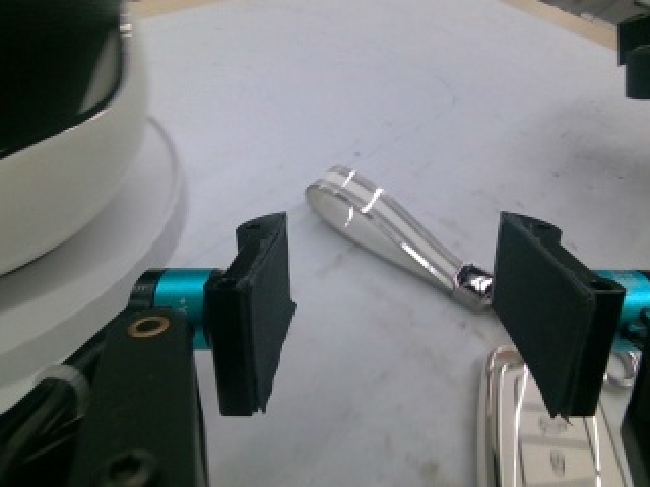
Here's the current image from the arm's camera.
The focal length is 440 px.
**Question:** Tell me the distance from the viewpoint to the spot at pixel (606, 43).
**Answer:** Roughly 38.6 cm

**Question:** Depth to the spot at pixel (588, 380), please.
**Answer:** Roughly 7.6 cm

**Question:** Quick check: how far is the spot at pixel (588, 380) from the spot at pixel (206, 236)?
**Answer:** Roughly 15.1 cm

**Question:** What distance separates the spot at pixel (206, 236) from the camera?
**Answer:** Roughly 18.8 cm

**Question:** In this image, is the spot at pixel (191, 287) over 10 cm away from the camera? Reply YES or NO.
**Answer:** NO

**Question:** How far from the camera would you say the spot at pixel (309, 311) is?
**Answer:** Roughly 16.8 cm

